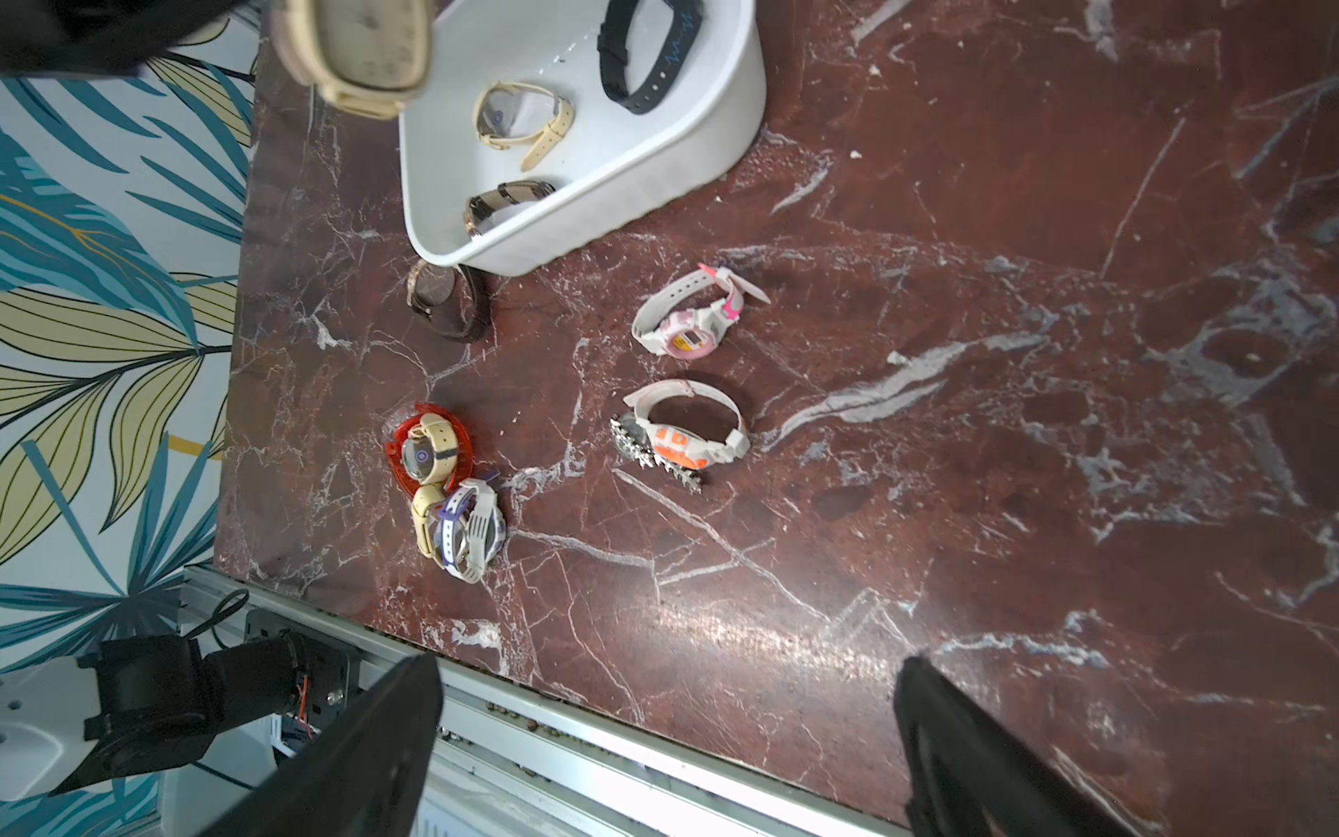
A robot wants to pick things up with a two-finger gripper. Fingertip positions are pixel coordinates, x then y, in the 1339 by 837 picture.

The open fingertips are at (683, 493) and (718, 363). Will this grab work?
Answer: Yes

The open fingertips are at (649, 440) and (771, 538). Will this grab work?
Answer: No

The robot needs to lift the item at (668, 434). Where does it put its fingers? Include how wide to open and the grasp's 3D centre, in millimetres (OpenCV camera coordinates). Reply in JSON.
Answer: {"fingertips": [[630, 385], [741, 480]], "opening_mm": 88, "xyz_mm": [14, 9, 269]}

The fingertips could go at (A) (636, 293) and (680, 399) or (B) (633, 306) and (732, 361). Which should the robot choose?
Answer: B

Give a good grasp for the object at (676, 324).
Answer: [[671, 266], [725, 364]]

